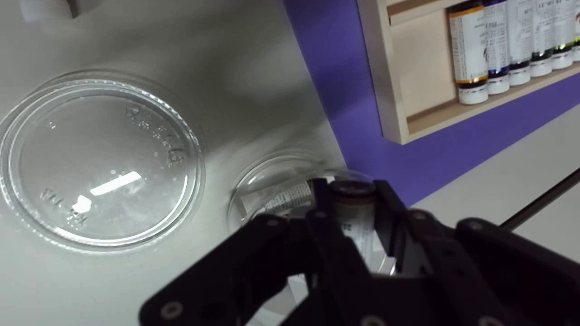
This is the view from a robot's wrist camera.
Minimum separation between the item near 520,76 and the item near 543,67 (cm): 0.9
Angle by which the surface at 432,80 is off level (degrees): 1
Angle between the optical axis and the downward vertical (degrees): 24
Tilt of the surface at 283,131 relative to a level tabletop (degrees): 0
